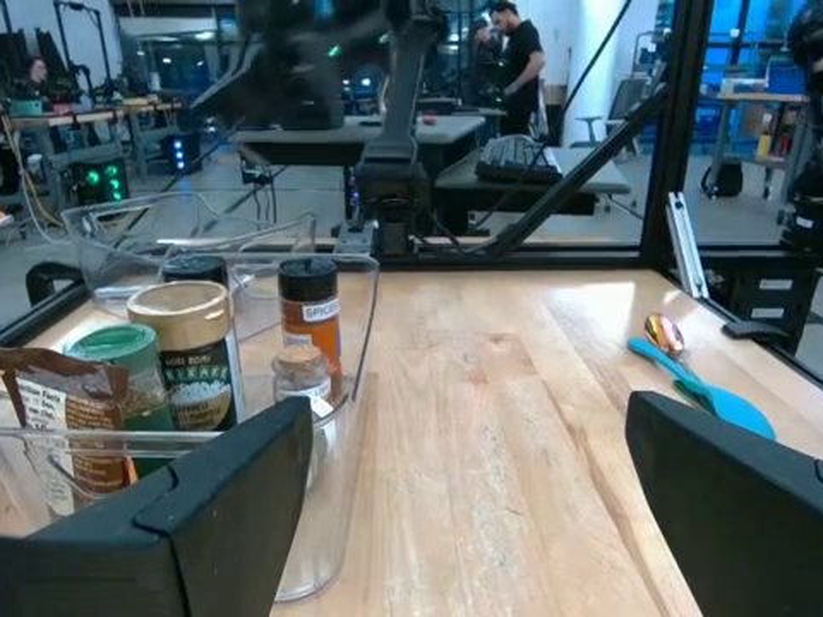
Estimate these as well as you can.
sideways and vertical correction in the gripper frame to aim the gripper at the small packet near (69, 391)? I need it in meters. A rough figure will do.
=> 0.16 m to the left, 0.06 m down.
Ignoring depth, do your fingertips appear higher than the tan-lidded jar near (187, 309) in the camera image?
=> No.
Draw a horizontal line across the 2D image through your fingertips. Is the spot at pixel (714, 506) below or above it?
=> Below.
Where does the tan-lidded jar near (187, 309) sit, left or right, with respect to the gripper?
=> Left.
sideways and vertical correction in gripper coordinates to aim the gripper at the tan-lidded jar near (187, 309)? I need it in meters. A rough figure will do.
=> 0.15 m to the left, 0.06 m down.
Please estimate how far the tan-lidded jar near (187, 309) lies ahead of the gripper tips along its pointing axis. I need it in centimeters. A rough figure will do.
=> 22 cm.
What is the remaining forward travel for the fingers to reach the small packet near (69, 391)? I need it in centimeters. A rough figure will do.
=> 12 cm.
